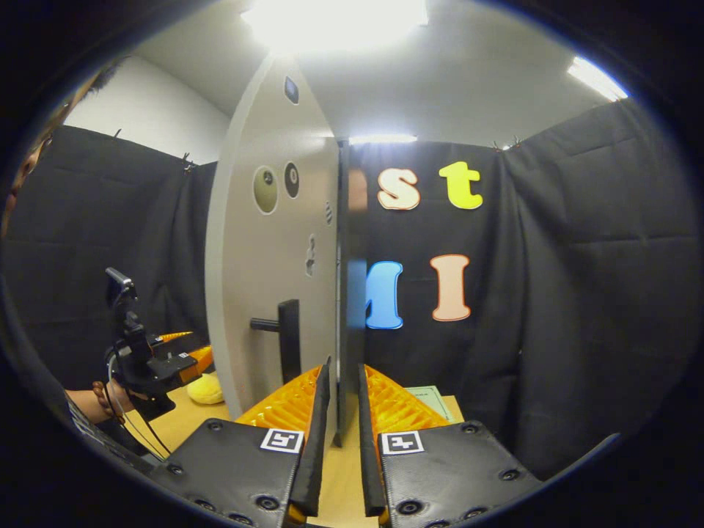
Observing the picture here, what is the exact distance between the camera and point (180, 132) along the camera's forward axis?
1.28 metres

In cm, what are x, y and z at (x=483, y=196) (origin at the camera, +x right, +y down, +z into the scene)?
(61.1, -35.6, 92.7)

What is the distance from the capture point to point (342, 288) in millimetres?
462

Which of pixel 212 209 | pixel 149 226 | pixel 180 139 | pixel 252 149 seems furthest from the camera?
pixel 180 139

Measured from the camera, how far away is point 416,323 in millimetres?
906

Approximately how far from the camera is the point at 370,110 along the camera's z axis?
5.082 ft

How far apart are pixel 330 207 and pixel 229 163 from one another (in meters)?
0.29

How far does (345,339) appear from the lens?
1.512 ft

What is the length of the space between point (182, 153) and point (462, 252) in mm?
2212

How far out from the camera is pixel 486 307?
861 millimetres

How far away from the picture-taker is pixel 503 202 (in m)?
0.89

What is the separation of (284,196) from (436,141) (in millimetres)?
1169

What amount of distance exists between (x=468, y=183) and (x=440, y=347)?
0.85m

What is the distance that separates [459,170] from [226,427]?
1218 mm

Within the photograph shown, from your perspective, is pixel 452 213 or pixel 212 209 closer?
pixel 212 209

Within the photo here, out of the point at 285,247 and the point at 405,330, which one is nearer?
the point at 285,247

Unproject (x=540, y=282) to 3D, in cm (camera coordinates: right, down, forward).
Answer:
(69.9, 7.3, 66.2)

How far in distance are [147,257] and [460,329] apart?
1541 millimetres

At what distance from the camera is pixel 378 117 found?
1.55m

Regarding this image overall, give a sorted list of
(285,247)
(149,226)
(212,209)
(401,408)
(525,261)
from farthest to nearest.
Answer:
(149,226) → (525,261) → (285,247) → (212,209) → (401,408)

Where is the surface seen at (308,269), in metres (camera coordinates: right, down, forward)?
(-0.055, 0.008, 0.292)

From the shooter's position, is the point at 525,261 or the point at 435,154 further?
the point at 435,154

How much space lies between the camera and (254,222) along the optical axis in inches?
6.21
